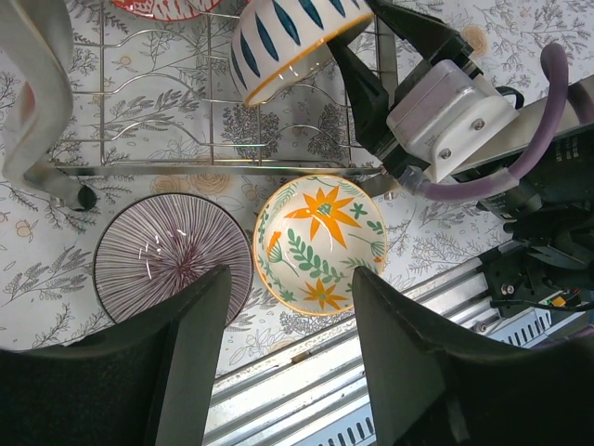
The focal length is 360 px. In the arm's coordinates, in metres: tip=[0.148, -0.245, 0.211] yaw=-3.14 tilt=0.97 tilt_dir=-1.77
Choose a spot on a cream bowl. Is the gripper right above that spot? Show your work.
Cream bowl: at (281, 36)
Where the gripper would land: (244, 262)
Offset right in the image ≈ 0.009 m
Offset up in the image ≈ 0.136 m
Image right, in the arm's axes = (cos(yaw), sin(yaw)) = (cos(-3.14), sin(-3.14)) = (-1.000, -0.002)
Image up, in the arm's axes = (-sin(yaw), cos(yaw)) = (0.002, -1.000)
Move = offset right * image right + offset up * image up = 0.009 * (-1.000, -0.002) + 0.136 * (0.002, -1.000) = (-0.009, -0.136) m
Target = tip + move = (0.148, -0.245) + (-0.009, -0.136) = (0.139, -0.381) m
Distance to move = sqrt((-0.009)^2 + (-0.136)^2) = 0.136 m
Lined up (within 0.02 m)? 0.136 >= 0.02, so no
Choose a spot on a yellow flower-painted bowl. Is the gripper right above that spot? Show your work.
Yellow flower-painted bowl: at (320, 229)
Where the gripper would land: (244, 262)
Offset right in the image ≈ 0.084 m
Offset up in the image ≈ 0.030 m
Image right, in the arm's axes = (cos(yaw), sin(yaw)) = (cos(-3.14), sin(-3.14)) = (-1.000, -0.002)
Image up, in the arm's axes = (-sin(yaw), cos(yaw)) = (0.002, -1.000)
Move = offset right * image right + offset up * image up = 0.084 * (-1.000, -0.002) + 0.030 * (0.002, -1.000) = (-0.084, -0.030) m
Target = tip + move = (0.148, -0.245) + (-0.084, -0.030) = (0.064, -0.275) m
Distance to move = sqrt((-0.084)^2 + (-0.030)^2) = 0.089 m
Lined up (within 0.02 m)? 0.089 >= 0.02, so no
